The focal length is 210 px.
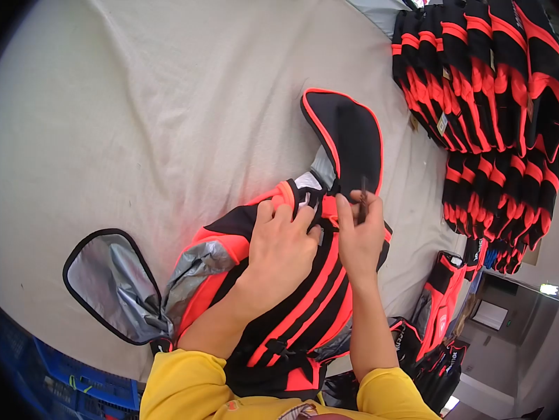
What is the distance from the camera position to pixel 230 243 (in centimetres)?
29.2

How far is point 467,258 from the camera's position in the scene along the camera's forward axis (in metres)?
0.99

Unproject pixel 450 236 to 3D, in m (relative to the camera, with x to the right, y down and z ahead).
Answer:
(0.860, 0.135, 0.820)

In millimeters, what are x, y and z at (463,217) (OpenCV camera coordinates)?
(789, 37, 665)

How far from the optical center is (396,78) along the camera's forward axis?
525mm

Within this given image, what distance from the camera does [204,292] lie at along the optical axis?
0.35 meters

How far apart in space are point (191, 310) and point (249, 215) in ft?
0.75

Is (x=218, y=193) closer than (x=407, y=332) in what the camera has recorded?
Yes

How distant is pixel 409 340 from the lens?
0.67m

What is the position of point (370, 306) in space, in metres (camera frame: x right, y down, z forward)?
(0.139, 0.151, 0.288)

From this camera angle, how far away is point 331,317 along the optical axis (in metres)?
0.43

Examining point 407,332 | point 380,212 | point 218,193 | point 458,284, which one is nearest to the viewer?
point 380,212

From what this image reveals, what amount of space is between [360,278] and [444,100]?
1.885 feet

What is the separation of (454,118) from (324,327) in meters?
0.70

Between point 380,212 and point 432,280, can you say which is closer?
point 380,212

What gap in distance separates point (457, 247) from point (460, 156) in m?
0.57

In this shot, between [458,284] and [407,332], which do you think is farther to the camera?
[458,284]

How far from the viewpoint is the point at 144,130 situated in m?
0.29

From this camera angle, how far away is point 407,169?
1.881 feet

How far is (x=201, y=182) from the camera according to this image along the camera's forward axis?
1.175 ft

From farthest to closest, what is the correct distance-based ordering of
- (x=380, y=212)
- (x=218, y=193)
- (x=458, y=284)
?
(x=458, y=284), (x=218, y=193), (x=380, y=212)

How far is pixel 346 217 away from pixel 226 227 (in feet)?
0.58

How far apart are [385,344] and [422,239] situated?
56.0 cm
